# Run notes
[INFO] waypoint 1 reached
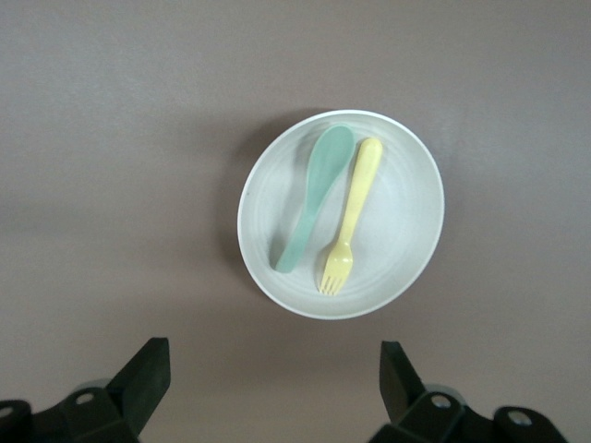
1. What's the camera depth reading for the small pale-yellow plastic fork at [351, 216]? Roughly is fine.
The small pale-yellow plastic fork at [351, 216] sits about 0.35 m away.
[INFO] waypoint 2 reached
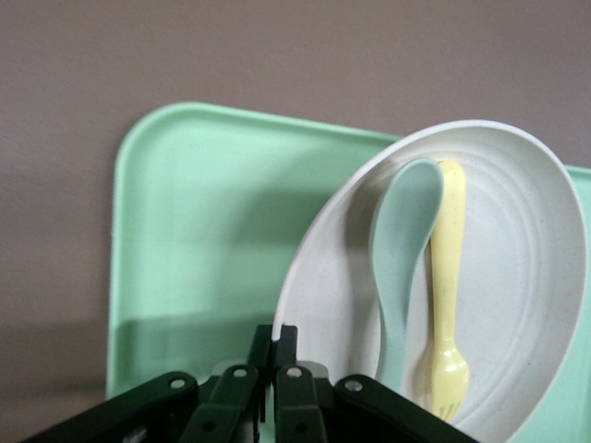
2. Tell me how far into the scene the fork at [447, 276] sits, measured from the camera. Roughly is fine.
The depth is 0.19 m.
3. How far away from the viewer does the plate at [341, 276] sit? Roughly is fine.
The camera is 0.17 m from the plate at [341, 276].
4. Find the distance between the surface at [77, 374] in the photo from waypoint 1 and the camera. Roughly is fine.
Roughly 0.34 m.
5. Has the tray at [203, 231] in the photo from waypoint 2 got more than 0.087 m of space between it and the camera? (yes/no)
Yes
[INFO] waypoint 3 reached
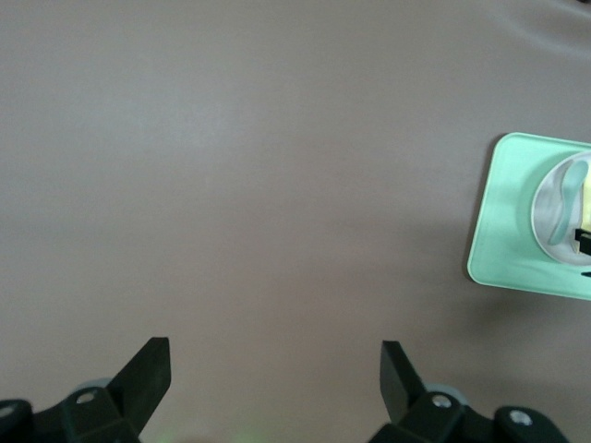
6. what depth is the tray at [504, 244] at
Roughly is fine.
I'd estimate 0.63 m.
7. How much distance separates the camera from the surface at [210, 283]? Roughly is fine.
Its depth is about 0.64 m.
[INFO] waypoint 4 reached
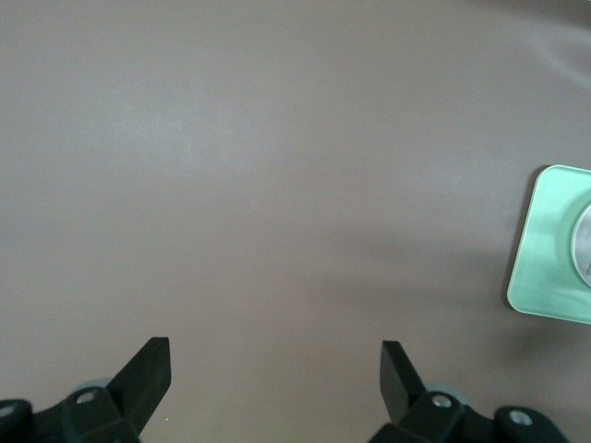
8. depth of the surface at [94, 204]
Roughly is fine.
Somewhere near 0.61 m.
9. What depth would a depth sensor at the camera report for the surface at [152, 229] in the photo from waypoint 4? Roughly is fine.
The depth is 0.61 m.
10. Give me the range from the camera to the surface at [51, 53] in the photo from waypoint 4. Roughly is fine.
Looks like 0.58 m.
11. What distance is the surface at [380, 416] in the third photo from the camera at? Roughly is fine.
The depth is 0.68 m.
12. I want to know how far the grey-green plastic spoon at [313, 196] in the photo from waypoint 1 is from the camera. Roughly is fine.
It's about 0.33 m away.
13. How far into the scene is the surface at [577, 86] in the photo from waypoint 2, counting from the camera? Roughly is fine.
Roughly 0.26 m from the viewpoint.
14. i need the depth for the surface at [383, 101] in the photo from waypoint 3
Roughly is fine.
Its depth is about 0.59 m.
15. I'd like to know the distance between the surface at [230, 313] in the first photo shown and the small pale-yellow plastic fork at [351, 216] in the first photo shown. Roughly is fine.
My estimate is 0.15 m.
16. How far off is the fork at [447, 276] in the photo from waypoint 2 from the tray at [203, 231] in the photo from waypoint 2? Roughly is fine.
0.13 m
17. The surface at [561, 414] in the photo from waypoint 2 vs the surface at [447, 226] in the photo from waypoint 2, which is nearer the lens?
The surface at [447, 226] in the photo from waypoint 2 is closest.
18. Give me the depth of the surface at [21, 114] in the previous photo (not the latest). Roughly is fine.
The depth is 0.59 m.
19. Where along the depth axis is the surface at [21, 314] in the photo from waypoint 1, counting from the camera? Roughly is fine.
Close to 0.31 m.
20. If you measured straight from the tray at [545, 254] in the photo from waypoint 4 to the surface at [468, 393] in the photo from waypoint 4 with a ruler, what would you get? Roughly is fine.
It comes to 0.29 m.
